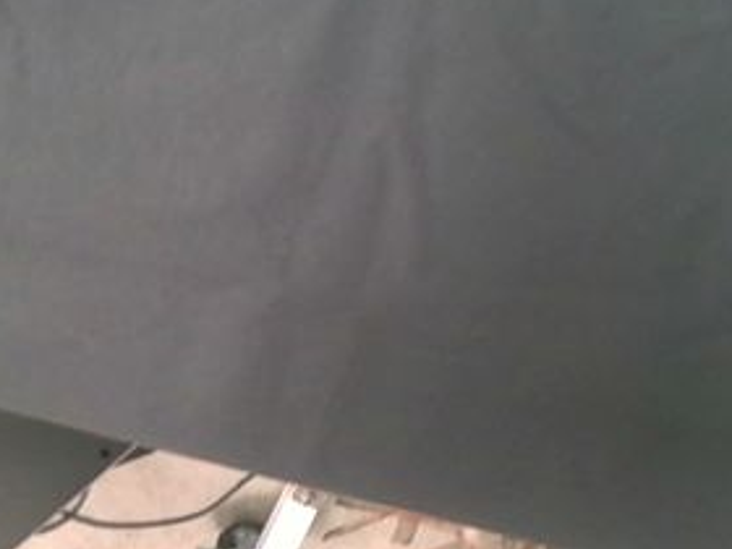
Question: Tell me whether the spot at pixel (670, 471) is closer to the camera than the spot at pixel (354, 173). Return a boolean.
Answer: false

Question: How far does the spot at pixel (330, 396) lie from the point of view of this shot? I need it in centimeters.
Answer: 25.3 centimeters

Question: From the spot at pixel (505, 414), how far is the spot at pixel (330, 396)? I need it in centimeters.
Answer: 4.5 centimeters

